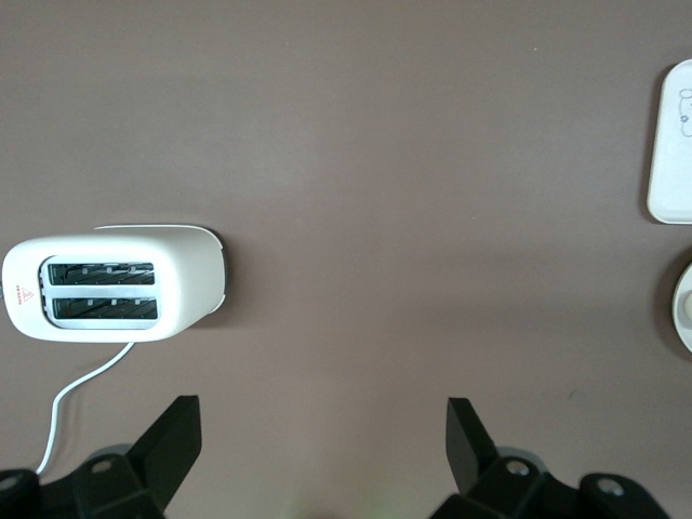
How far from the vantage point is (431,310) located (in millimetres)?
636

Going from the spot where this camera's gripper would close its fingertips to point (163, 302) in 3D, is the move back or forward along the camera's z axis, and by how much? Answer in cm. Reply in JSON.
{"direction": "forward", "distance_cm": 32.3}

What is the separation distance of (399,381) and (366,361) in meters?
0.061

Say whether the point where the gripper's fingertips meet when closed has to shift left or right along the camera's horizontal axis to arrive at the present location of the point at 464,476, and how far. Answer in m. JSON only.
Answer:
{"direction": "right", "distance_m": 0.046}

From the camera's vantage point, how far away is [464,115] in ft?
1.939

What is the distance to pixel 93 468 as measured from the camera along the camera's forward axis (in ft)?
0.336

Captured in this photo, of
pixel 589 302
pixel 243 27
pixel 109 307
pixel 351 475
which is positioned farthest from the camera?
pixel 351 475

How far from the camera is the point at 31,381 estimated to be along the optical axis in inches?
26.79

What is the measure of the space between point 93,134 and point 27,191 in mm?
139

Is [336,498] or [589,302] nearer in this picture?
[589,302]

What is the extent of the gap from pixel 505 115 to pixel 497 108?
0.014 metres

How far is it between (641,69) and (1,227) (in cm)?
96.8

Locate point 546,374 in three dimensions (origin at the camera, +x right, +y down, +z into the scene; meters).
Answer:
(0.304, 0.171, 0.643)

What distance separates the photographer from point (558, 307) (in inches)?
24.67

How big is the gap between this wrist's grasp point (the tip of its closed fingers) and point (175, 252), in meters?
0.389

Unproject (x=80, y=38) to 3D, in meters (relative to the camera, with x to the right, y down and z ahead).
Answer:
(-0.386, -0.324, 0.597)

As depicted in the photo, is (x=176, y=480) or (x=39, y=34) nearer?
(x=176, y=480)

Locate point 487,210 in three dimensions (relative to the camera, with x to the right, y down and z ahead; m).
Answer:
(0.201, -0.079, 0.610)

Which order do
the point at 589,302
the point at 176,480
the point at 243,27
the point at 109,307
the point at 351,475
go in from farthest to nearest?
the point at 351,475, the point at 589,302, the point at 243,27, the point at 109,307, the point at 176,480

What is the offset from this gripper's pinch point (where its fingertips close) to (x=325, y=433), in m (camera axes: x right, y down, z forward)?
(-0.027, 0.210, 0.509)

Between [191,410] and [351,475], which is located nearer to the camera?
[191,410]

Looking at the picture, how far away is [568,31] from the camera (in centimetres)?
56.9

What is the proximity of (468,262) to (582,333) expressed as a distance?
0.207 m

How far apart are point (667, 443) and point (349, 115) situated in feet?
2.310

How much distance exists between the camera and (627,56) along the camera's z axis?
1.872ft

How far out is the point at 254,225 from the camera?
0.627 metres

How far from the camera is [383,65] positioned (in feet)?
1.922
